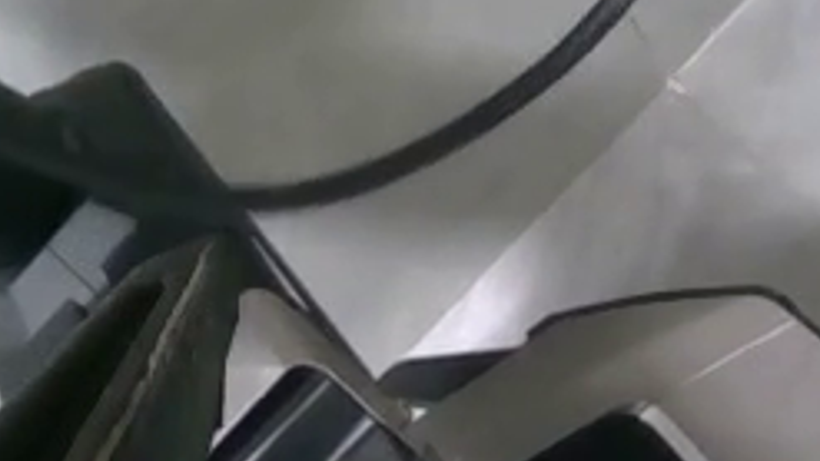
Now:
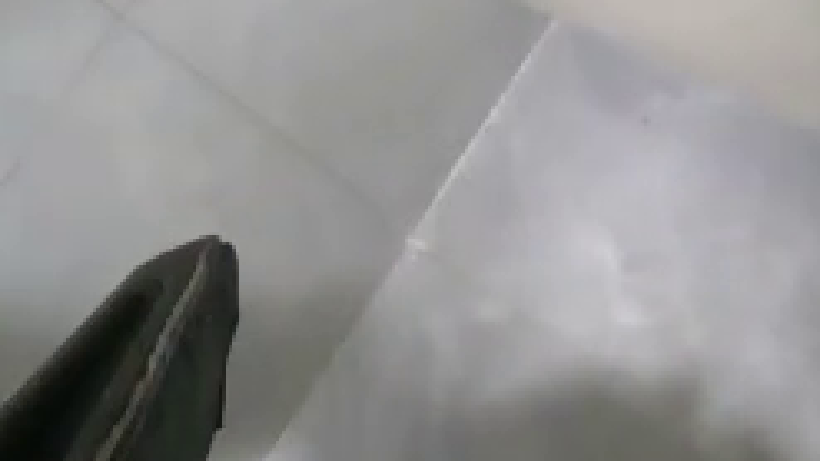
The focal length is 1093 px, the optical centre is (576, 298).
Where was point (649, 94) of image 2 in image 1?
out of view
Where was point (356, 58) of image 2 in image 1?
out of view
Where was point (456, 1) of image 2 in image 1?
out of view
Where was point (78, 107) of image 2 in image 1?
out of view
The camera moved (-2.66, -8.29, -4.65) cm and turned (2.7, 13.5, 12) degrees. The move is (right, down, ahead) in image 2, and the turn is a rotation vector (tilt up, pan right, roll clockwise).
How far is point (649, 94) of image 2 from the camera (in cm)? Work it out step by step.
Same point in image 1: out of view, so can't triangulate
Depth by eye ≈ 99.5 cm
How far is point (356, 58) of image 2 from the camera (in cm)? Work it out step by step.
Same point in image 1: out of view, so can't triangulate
Depth by eye ≈ 85.8 cm
